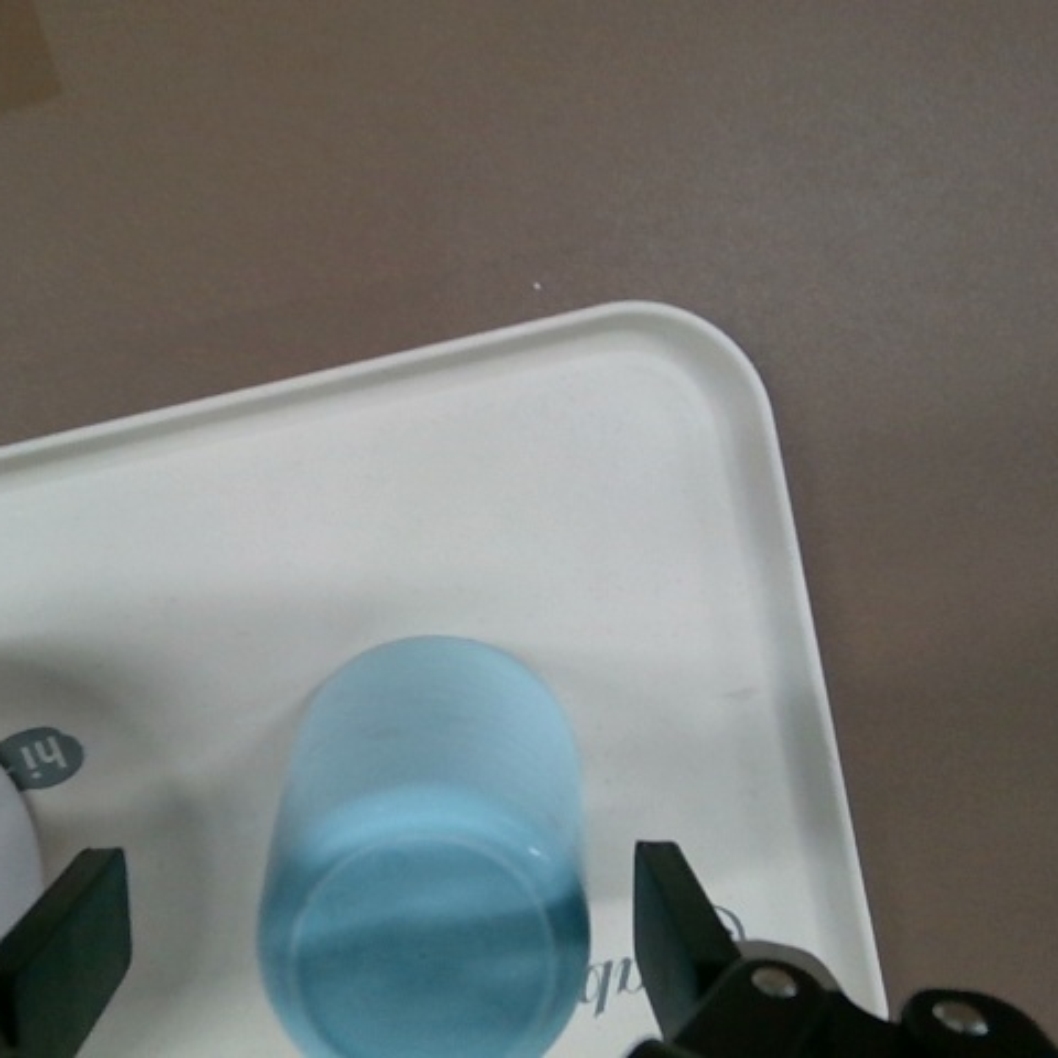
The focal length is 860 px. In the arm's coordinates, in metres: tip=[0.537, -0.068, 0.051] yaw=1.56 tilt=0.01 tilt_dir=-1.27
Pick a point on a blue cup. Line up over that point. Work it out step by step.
Blue cup: at (426, 849)
Where the gripper would land: (385, 861)
Gap right in the picture ≈ 0.009 m
Gap up in the picture ≈ 0.015 m
Picture right, in the arm's axes = (cos(yaw), sin(yaw)) = (cos(1.56), sin(1.56)) = (0.011, 1.000)
Picture up, in the arm's axes = (-sin(yaw), cos(yaw)) = (-1.000, 0.011)
Move = gap right * picture right + gap up * picture up = 0.009 * (0.011, 1.000) + 0.015 * (-1.000, 0.011) = (-0.015, 0.009) m
Target = tip + move = (0.537, -0.068) + (-0.015, 0.009) = (0.522, -0.059) m
Length of the move = sqrt((-0.015)^2 + 0.009^2) = 0.017 m
Lined up already (within 0.02 m)? 0.017 < 0.02, so yes
